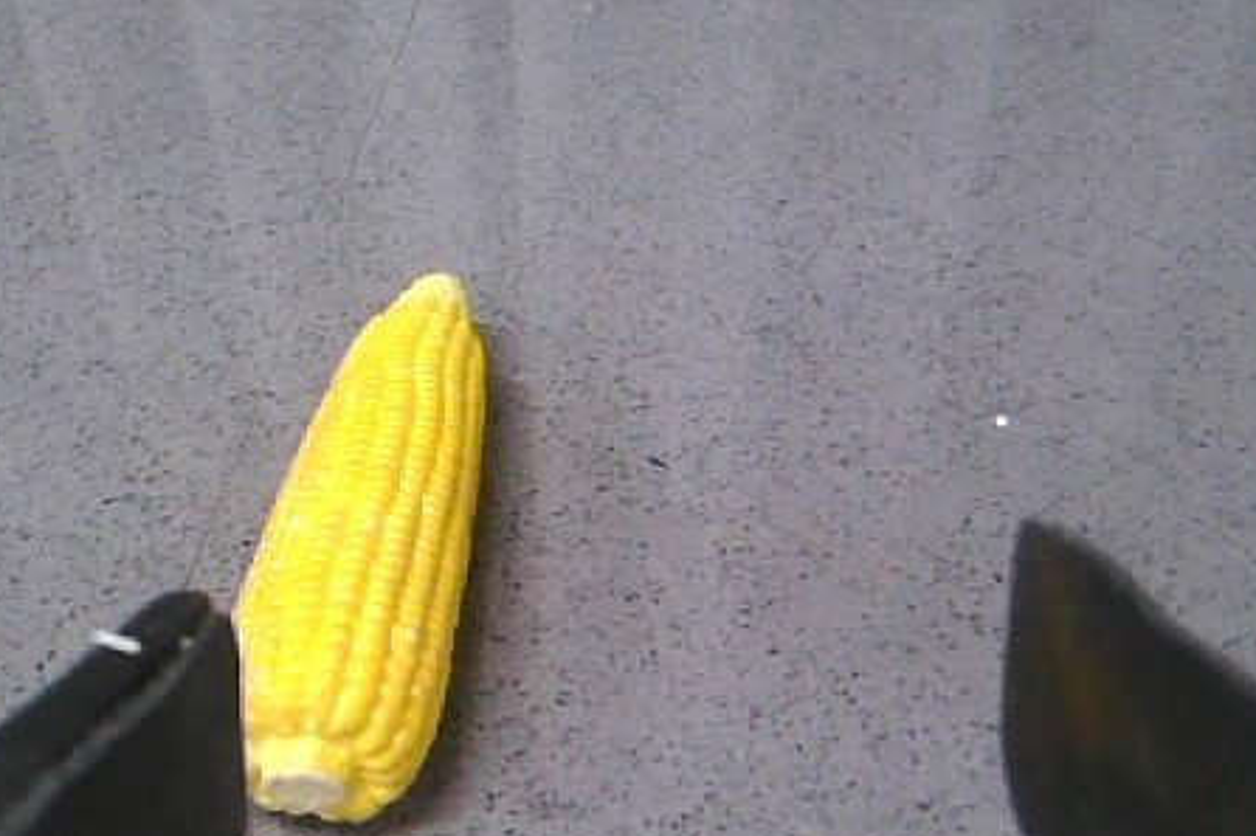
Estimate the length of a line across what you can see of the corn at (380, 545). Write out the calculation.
Physical span ≈ 4.8 cm
Endpoints: (265, 527), (465, 559)
Span in pixels = √((465 - 265)² + (559 - 527)²) = 203 px
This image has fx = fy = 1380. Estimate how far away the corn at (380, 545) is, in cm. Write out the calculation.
Distance = focal length × physical span / span in pixels = 1380 × 4.8 / 203 = 32.6 cm
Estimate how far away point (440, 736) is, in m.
0.331
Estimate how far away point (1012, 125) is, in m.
0.571
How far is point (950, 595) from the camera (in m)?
0.367
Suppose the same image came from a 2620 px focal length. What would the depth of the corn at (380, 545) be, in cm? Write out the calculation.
Distance = focal length × physical span / span in pixels = 2620 × 4.8 / 203 = 62.0 cm
